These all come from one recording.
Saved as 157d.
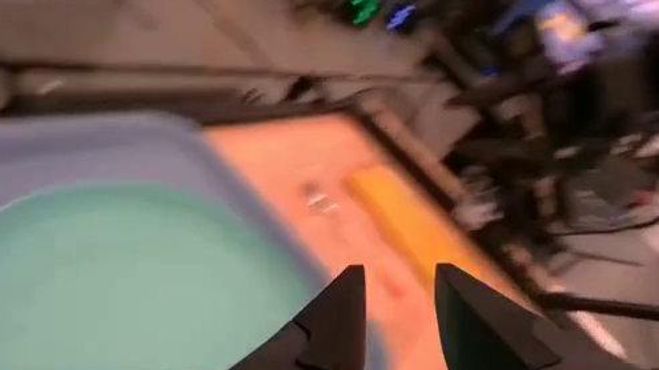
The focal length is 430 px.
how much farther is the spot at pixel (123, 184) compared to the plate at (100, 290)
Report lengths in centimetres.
8.7 cm.
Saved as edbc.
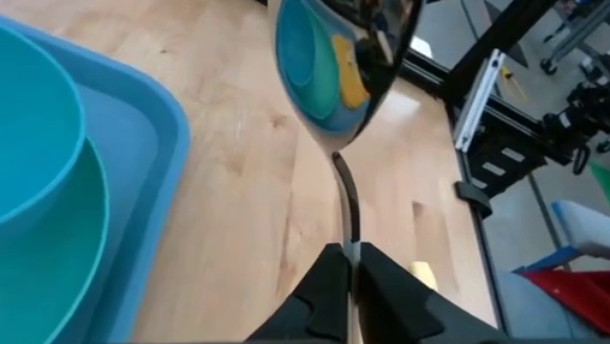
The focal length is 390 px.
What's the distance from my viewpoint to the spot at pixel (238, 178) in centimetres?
33.8 cm.
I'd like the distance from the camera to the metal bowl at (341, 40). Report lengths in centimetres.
8.8 cm.
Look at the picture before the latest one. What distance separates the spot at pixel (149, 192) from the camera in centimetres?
40.3 cm.
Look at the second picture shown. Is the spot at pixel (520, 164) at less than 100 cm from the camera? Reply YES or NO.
YES.
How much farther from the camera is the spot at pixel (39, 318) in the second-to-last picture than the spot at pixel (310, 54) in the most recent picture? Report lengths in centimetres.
16.9 cm.
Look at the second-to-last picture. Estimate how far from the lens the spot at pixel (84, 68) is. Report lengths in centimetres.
200.0 cm.
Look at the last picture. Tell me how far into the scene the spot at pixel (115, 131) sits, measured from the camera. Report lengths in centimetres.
30.8 cm.
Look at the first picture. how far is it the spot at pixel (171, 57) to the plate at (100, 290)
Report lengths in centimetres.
243.8 cm.
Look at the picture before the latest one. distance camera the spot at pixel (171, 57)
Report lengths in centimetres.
249.5 cm.
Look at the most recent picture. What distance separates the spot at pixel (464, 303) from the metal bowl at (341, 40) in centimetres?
35.6 cm.
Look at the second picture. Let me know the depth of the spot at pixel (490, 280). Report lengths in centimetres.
41.2 cm.
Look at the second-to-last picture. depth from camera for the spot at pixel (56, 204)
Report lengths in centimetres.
33.1 cm.
